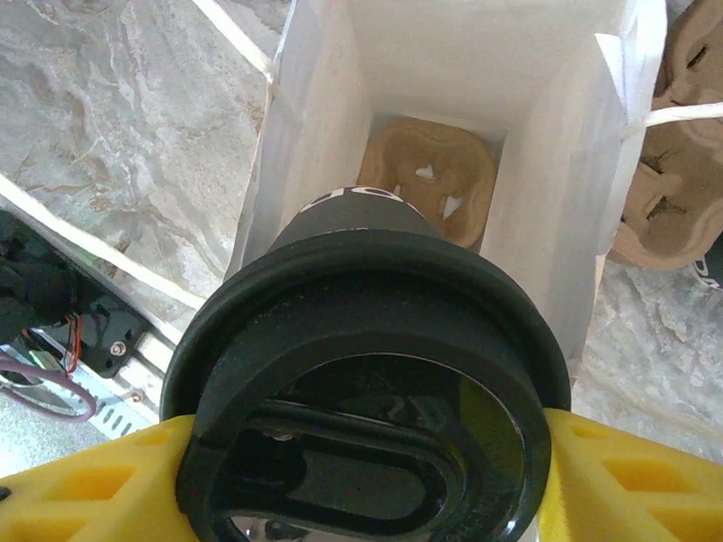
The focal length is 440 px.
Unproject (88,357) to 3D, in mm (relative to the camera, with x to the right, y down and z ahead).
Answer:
(-266, 83, 424)

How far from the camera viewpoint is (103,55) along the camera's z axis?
42.9 centimetres

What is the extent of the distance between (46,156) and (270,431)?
488 mm

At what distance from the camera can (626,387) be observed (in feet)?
1.265

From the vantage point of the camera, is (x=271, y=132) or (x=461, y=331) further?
(x=271, y=132)

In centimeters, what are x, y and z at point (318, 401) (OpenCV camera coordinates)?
(-0.8, 2.3, 7.9)

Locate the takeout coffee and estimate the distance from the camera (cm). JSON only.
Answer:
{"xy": [362, 373], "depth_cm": 7.8}

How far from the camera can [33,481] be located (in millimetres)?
67

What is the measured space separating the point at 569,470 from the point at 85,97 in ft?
1.693

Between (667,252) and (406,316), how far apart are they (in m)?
0.311

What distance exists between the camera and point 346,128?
0.275 meters

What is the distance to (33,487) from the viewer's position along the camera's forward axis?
6.5 cm

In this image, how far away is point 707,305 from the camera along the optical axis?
14.90 inches

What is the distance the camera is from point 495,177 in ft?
1.146

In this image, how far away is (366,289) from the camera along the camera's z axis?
8.0cm

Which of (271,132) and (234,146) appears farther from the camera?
(234,146)

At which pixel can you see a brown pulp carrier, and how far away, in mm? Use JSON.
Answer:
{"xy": [429, 181], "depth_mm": 386}

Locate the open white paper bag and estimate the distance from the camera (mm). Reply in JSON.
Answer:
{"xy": [305, 136], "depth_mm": 194}

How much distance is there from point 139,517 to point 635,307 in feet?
1.377

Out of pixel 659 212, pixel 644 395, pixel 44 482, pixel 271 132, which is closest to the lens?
pixel 44 482
